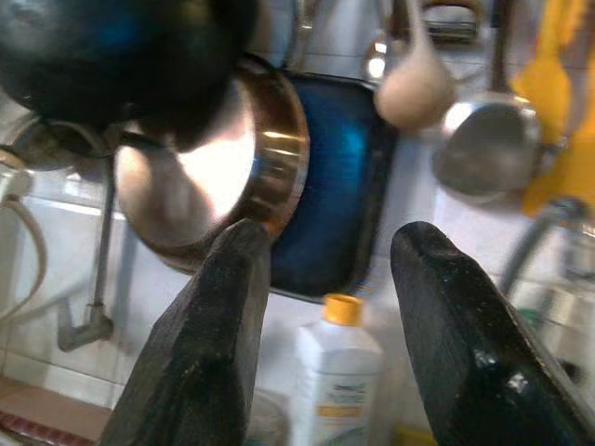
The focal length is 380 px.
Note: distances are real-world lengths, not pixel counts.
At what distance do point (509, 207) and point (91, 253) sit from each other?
54.7cm

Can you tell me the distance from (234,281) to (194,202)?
354 millimetres

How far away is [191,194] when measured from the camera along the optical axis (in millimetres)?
409

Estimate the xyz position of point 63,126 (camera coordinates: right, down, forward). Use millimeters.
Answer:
(-267, -105, 422)

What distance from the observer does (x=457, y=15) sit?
1.404 feet

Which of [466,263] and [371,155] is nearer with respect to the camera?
[466,263]

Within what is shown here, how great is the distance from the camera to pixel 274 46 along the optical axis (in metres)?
0.458

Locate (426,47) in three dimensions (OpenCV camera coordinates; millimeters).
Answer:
(125, -168, 365)

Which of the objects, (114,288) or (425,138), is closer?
(425,138)

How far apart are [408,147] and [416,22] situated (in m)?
0.133

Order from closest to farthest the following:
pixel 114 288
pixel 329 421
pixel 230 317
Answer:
pixel 230 317, pixel 329 421, pixel 114 288

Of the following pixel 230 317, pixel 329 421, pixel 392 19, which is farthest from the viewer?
pixel 392 19

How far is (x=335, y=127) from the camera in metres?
0.405

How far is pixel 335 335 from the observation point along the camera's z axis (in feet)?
1.213

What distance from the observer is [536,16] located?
410 mm

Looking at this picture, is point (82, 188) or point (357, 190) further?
point (82, 188)

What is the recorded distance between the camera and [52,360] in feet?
1.758

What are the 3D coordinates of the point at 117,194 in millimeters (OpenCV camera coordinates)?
(-223, -30, 457)

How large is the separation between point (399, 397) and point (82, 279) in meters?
0.452

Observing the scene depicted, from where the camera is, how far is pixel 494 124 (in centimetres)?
35.3

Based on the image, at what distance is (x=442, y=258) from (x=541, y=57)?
0.394 metres

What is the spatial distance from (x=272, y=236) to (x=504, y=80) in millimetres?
285

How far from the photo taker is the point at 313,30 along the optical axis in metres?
0.453
